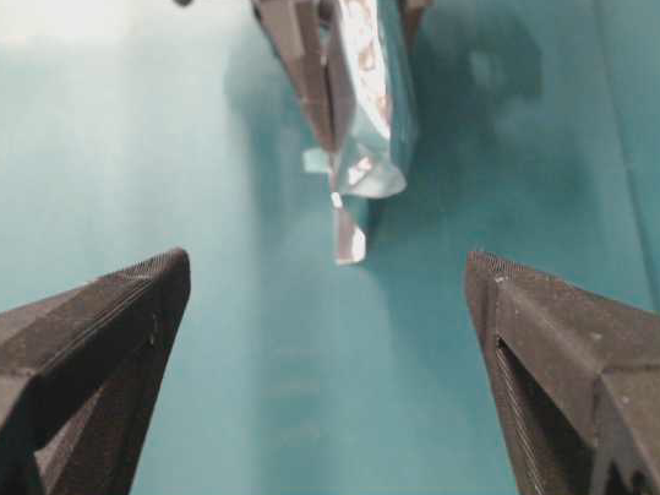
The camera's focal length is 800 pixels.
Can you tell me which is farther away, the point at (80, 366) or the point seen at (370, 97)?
The point seen at (370, 97).
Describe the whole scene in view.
Two dark, textured gripper fingers reach in from the left and right edges over a smooth teal surface. Near the top, a shiny, silvery object is seen beside some dark, slender parts, with a small shiny piece just below it. Soft reflections and shadows show on the surface.
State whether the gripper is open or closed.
The gripper is open, with a wide gap between its two fingers.
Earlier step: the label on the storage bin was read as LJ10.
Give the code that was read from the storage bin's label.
The storage bin's label was read as LJ10.
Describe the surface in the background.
It is a smooth, teal or blue-green surface with soft reflections.
